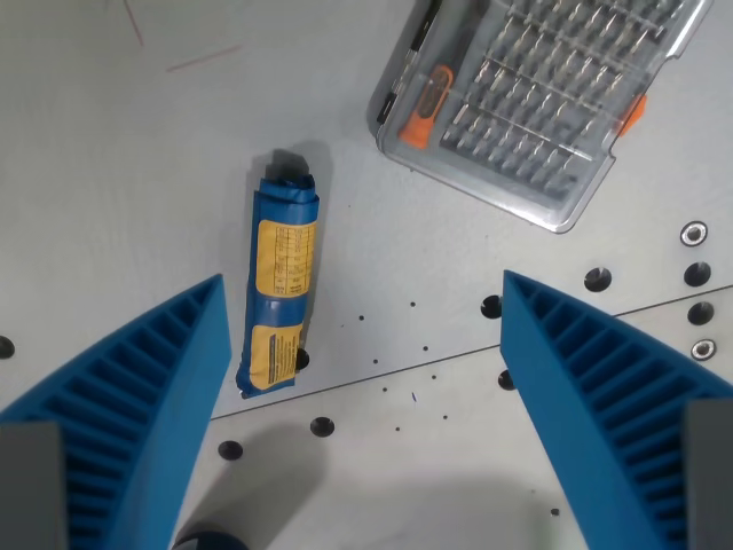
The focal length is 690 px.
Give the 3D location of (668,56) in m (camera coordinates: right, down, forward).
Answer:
(0.168, -0.127, 0.393)

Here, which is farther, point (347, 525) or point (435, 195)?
point (347, 525)

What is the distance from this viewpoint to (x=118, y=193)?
42.5 centimetres

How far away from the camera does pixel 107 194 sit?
1.396ft

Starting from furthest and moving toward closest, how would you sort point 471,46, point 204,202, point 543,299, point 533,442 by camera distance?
point 533,442 > point 204,202 > point 471,46 > point 543,299

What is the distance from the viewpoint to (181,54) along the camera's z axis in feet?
1.284

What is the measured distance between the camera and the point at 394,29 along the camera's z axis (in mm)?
390

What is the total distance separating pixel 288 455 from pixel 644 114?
0.338m

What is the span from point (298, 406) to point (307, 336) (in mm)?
59

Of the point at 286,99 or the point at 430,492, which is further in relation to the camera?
the point at 430,492

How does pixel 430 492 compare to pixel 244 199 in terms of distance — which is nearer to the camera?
pixel 244 199

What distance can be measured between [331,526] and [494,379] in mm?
180

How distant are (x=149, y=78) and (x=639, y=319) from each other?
35.2 centimetres

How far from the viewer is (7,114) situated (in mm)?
402

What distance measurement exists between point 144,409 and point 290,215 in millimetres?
297

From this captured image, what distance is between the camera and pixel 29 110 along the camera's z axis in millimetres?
402

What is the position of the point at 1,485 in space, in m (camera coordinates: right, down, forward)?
(-0.046, 0.026, 0.088)

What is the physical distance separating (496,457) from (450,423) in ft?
0.161

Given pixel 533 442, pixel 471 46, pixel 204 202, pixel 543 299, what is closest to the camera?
pixel 543 299

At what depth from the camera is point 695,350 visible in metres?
0.494

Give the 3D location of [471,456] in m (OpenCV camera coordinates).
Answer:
(0.077, 0.132, 0.526)

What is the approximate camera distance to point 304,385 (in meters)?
0.493

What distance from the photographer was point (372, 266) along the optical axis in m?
0.453
